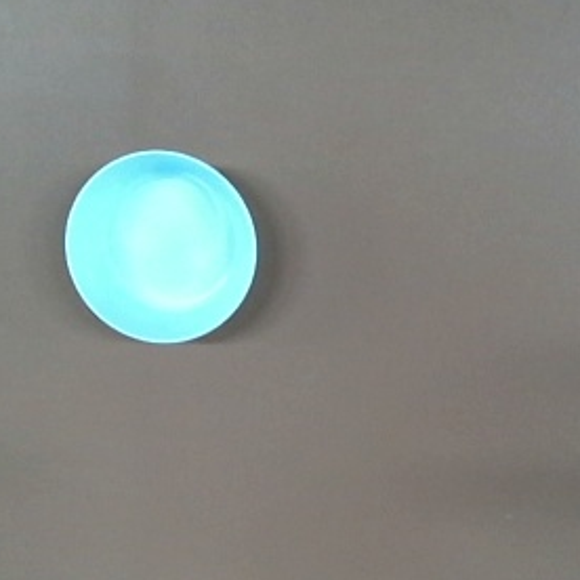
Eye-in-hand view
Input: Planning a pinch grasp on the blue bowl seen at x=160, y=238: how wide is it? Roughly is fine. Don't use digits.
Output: Twelve centimetres.
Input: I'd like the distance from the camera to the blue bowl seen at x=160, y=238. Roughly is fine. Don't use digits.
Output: Fifty-five centimetres.
